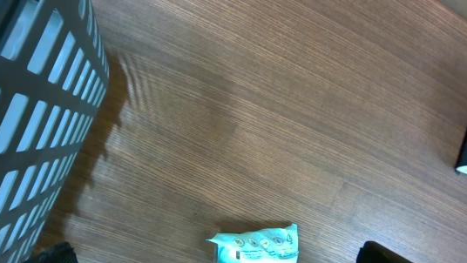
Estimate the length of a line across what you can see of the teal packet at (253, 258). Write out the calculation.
Real size ~ 9.7 cm
Edges: (214, 260), (297, 256)
Size in the image = sqrt((297 - 214)**2 + (260 - 256)**2) = 83 px
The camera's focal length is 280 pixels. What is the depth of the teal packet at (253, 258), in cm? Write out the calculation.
Distance from the camera = focal length * real size / size in the image = 280 * 9.7 / 83 = 32.7 cm
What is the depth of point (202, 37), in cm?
33.3
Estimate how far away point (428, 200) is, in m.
0.40
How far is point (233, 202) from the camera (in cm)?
34.8
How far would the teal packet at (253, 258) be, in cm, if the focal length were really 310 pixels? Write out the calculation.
Distance from the camera = focal length * real size / size in the image = 310 * 9.7 / 83 = 36.2 cm
